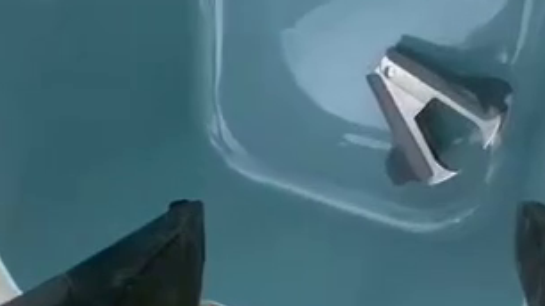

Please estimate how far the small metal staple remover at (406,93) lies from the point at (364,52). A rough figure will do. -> approximately 3 centimeters
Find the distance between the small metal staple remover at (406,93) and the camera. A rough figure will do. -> approximately 23 centimeters
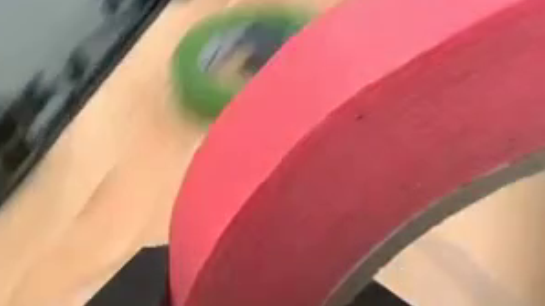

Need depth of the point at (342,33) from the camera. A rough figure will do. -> approximately 8 centimeters
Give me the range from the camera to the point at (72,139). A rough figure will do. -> approximately 42 centimeters
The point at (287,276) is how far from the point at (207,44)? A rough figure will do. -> approximately 39 centimeters
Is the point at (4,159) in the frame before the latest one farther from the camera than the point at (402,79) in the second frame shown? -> yes
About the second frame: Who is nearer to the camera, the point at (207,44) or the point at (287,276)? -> the point at (287,276)
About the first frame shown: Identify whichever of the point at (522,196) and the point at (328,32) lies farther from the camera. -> the point at (328,32)
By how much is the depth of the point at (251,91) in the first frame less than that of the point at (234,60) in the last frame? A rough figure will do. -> 18 centimeters
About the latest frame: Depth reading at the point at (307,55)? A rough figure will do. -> approximately 8 centimeters
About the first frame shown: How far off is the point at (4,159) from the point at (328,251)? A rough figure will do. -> approximately 13 centimeters
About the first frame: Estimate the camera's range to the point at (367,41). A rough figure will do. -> approximately 24 centimeters
